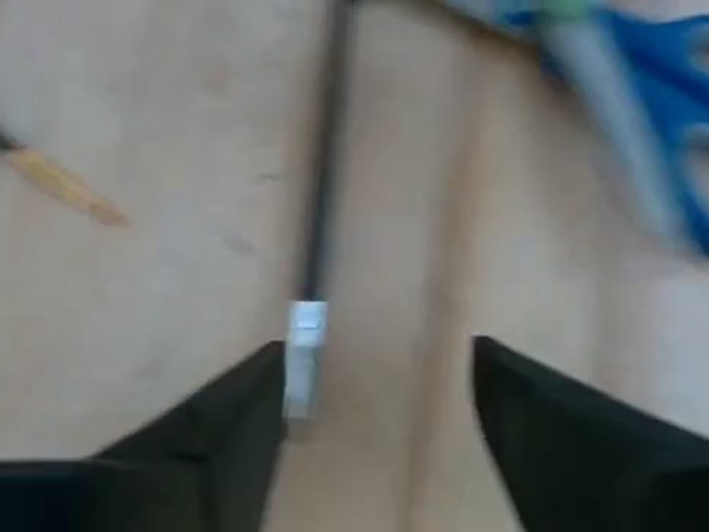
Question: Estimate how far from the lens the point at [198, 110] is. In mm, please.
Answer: 136 millimetres.

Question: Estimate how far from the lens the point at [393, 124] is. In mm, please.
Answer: 143 millimetres.

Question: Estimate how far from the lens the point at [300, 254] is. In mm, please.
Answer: 131 millimetres.

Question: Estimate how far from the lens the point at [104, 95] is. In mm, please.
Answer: 133 millimetres.

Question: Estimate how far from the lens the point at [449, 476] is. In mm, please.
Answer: 124 millimetres.

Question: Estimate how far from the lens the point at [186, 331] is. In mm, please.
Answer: 123 millimetres.

